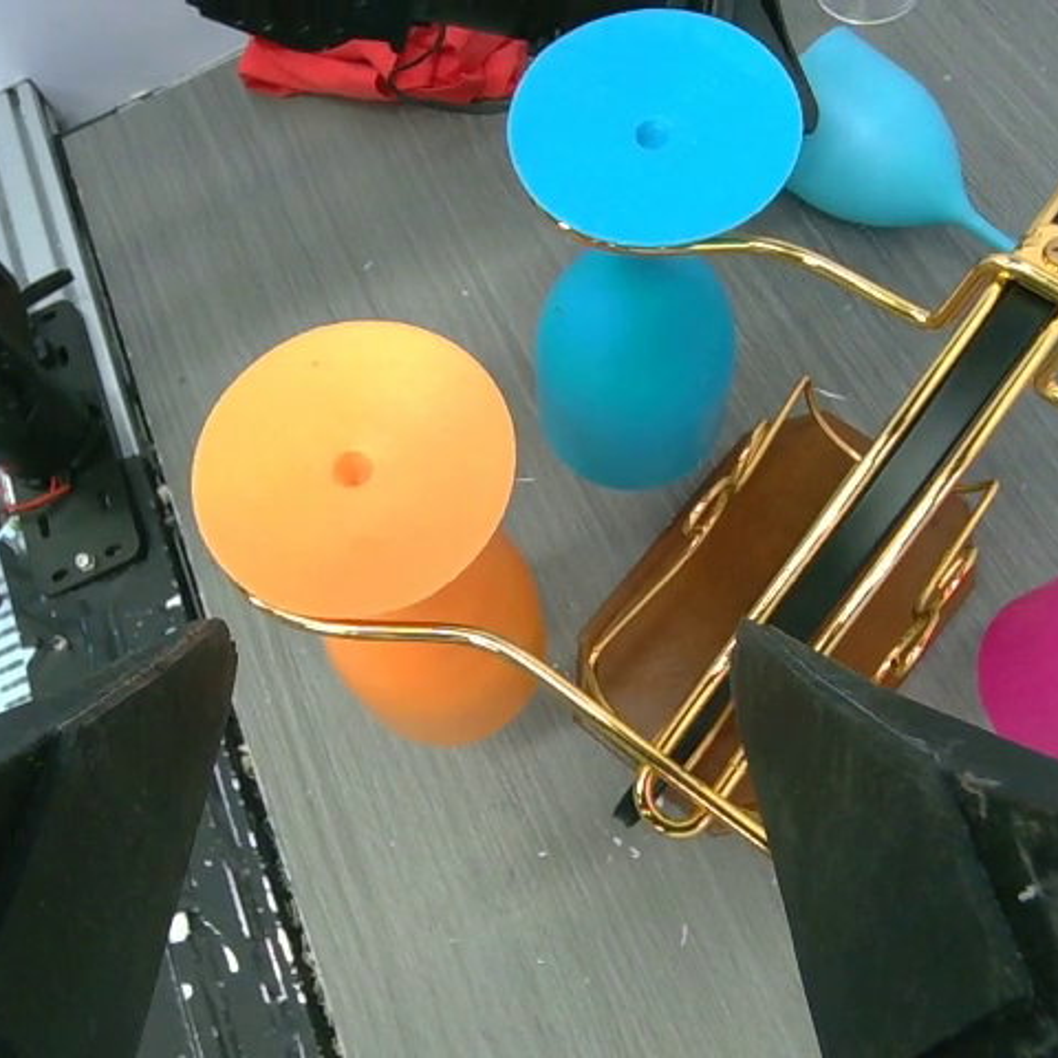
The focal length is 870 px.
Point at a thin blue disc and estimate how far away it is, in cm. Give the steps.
Location: (657, 120)
Edge pixels: (511, 157), (798, 99)
Apparent size = √((798 − 511)² + (157 − 99)²) = 293 px
Real size ≈ 7.6 cm
Depth = focal length × real size ÷ apparent size = 870 × 7.6 ÷ 293 = 22.6 cm
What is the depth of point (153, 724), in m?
0.12
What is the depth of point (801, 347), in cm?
49.4
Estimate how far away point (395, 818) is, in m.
0.45
